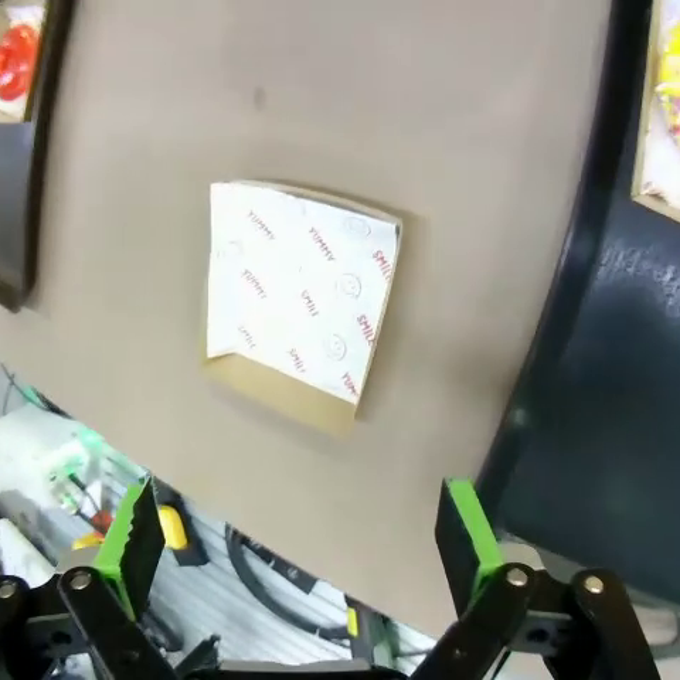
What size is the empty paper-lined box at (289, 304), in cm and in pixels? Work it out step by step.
True size: about 15.0 cm
Edges: (271, 407), (310, 190)
Size in pixels = sqrt((310 - 271)^2 + (407 - 190)^2) = 220 px
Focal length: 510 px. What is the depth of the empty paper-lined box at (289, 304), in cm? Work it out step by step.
Depth = focal length * true size / size in pixels = 510 * 15.0 / 220 = 34.8 cm
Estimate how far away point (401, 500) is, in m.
0.343
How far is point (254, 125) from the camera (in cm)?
33.5
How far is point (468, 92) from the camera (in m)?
0.260
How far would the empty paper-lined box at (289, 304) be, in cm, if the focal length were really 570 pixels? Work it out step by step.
Depth = focal length * true size / size in pixels = 570 * 15.0 / 220 = 38.9 cm
